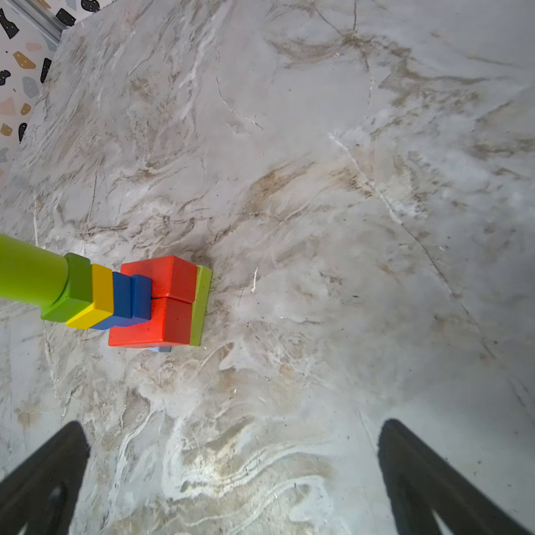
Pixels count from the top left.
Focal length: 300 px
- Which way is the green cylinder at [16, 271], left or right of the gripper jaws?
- To line up with the green cylinder at [16, 271], the gripper must shift left.
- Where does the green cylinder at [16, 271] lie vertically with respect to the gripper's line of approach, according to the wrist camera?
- Measured in the wrist cam image, the green cylinder at [16, 271]'s vertical distance from the end effector's aim line is 1.6 centimetres up.
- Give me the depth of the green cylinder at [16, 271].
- The green cylinder at [16, 271] appears at a camera distance of 15.3 centimetres.
